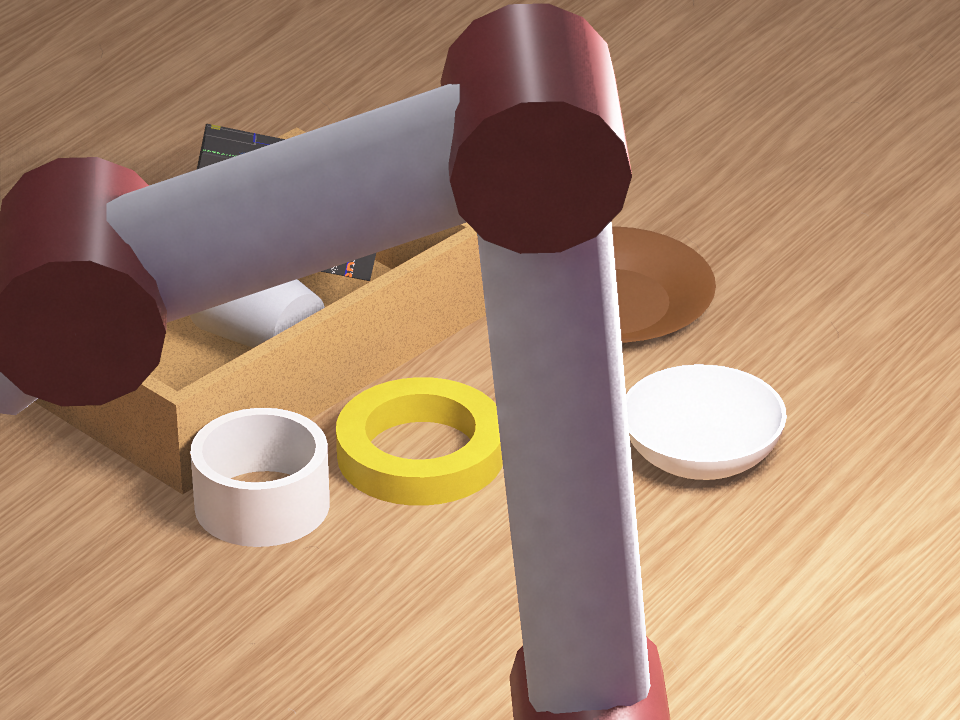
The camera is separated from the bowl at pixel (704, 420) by 2.4 m.
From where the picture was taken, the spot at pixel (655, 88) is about 2.8 m away.
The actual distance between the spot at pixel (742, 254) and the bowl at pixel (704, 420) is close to 0.2 m.
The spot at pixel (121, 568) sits 2.3 m from the camera.
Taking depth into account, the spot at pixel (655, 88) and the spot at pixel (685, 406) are 0.5 m apart.
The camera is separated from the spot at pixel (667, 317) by 2.5 m.
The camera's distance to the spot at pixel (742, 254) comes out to 2.6 m.
